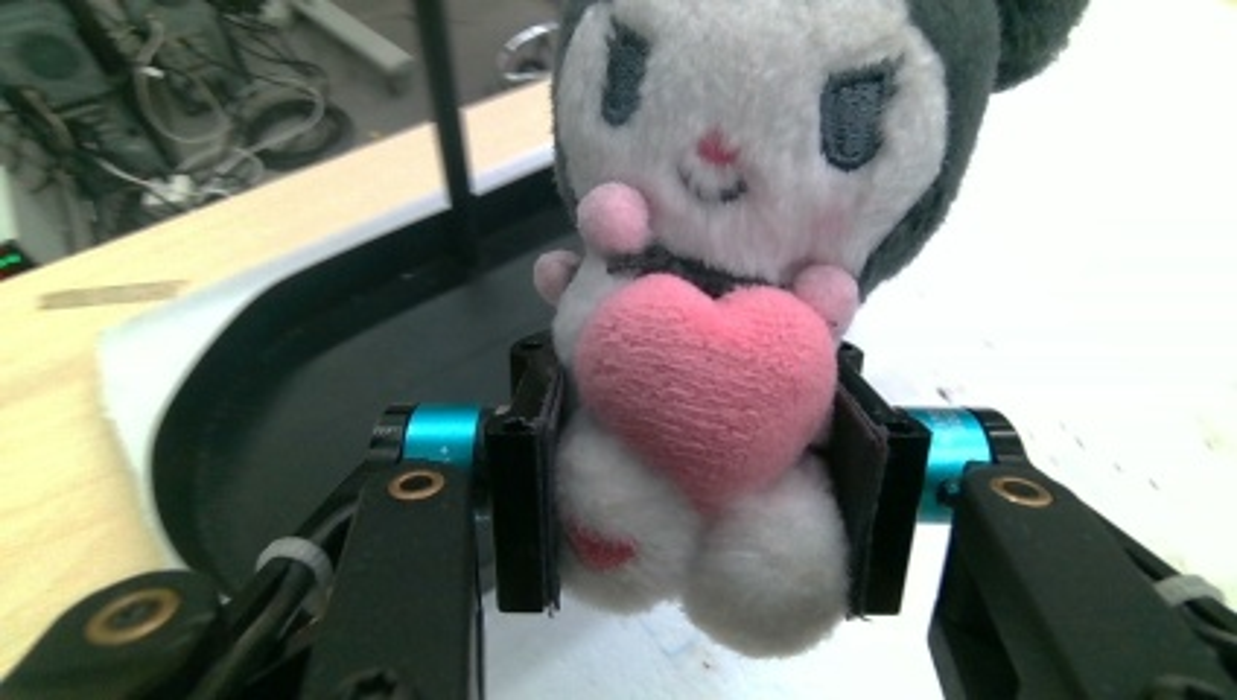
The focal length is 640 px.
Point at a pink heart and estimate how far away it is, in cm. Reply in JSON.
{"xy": [707, 371], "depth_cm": 7.6}
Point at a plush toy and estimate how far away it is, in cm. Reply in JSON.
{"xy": [765, 121], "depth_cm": 7.8}
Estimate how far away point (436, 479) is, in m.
0.07
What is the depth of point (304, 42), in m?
1.68
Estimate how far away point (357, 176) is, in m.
0.38
